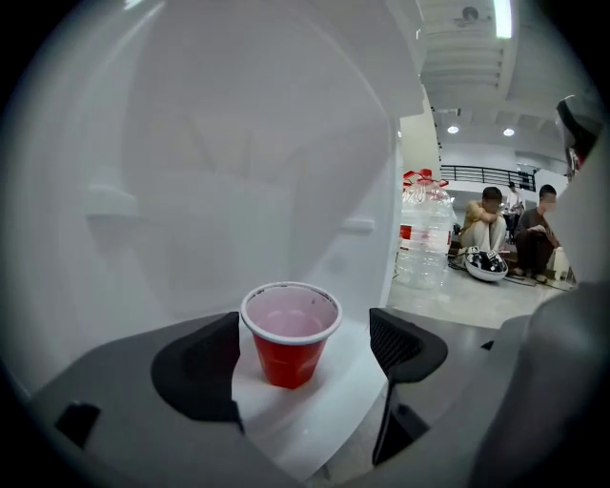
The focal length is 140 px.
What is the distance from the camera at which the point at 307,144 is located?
21.5 centimetres

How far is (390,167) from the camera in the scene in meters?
0.15

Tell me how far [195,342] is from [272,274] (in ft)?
0.64

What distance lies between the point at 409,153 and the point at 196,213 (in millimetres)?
1466

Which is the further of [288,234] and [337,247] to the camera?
[288,234]

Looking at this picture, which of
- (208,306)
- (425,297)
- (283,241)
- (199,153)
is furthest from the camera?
(425,297)

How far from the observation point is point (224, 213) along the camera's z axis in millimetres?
176

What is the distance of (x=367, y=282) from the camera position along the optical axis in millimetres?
187

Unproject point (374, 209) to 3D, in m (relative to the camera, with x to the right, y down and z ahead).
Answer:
(0.086, -0.044, 0.171)

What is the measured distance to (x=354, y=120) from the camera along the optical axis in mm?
164

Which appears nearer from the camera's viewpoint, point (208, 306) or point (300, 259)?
point (208, 306)

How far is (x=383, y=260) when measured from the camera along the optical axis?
6.78 inches

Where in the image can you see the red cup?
[288,334]

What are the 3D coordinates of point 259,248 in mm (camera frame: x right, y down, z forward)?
(-74, 8, 221)

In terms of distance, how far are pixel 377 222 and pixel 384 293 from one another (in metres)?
0.10

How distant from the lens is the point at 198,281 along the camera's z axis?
0.17 metres

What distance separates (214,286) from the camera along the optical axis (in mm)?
184

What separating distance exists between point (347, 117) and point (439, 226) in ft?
1.82
